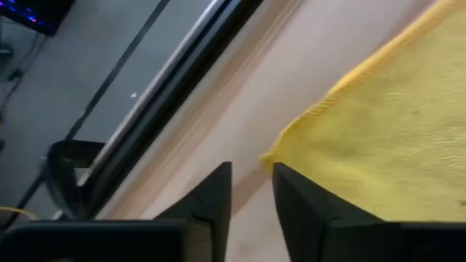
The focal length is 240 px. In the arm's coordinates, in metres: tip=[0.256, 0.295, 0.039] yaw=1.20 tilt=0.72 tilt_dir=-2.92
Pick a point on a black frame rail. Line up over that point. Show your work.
Black frame rail: at (167, 80)
Where the gripper would land: (283, 178)
Offset right in the picture ≈ -0.085 m
Offset up in the picture ≈ 0.078 m
Picture right, in the arm's axes = (cos(yaw), sin(yaw)) = (cos(1.20), sin(1.20)) = (0.362, 0.932)
Picture up, in the arm's axes = (-sin(yaw), cos(yaw)) = (-0.932, 0.362)
Move = offset right · picture right + offset up · picture up = -0.085 · (0.362, 0.932) + 0.078 · (-0.932, 0.362) = (-0.103, -0.051) m
Goal = tip + move = (0.256, 0.295) + (-0.103, -0.051) = (0.153, 0.244) m
Length of the move = √((-0.103)² + (-0.051)²) = 0.115 m
Lined up before moving (within 0.02 m)? 0.115 ≥ 0.02, so no
